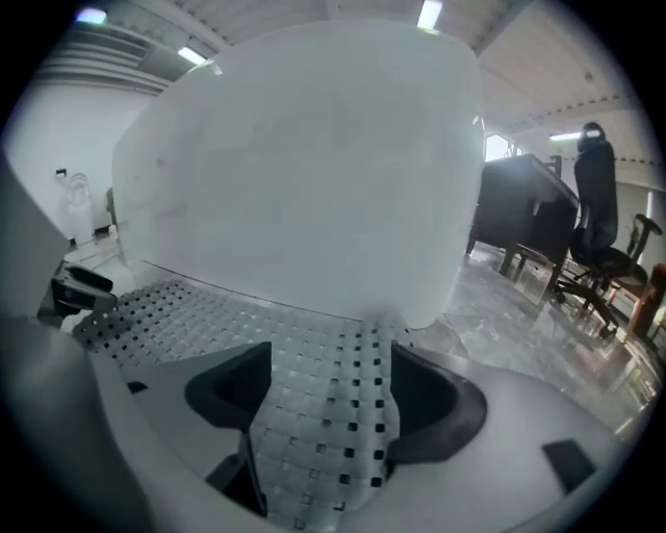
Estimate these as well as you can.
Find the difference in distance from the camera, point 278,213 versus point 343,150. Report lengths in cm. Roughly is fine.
5 cm
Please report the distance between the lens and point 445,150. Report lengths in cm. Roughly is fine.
17 cm
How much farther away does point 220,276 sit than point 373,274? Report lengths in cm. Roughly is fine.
6 cm
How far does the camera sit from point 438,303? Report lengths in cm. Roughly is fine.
27 cm
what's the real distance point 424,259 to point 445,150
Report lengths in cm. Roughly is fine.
17 cm
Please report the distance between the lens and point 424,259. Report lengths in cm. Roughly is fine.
24 cm
